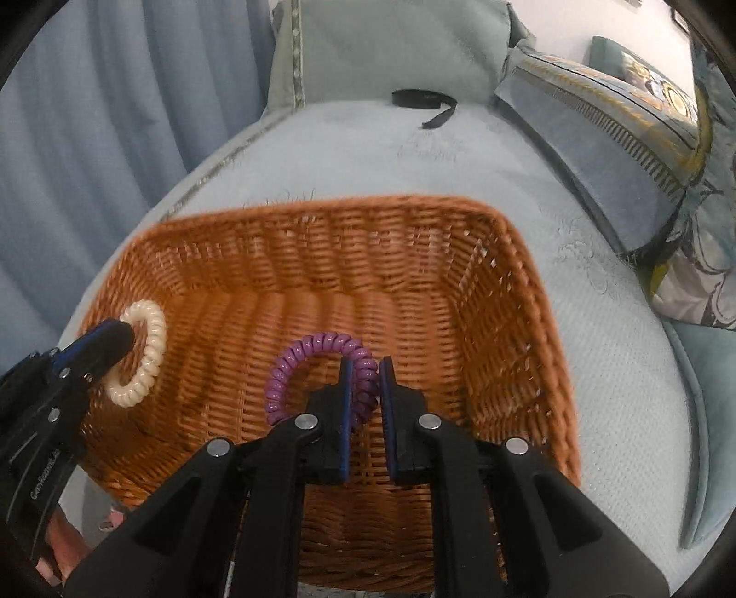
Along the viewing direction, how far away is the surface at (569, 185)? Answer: It's 349 millimetres away.
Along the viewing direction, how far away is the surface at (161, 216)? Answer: It's 333 millimetres away.
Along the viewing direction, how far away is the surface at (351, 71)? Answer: It's 668 millimetres away.
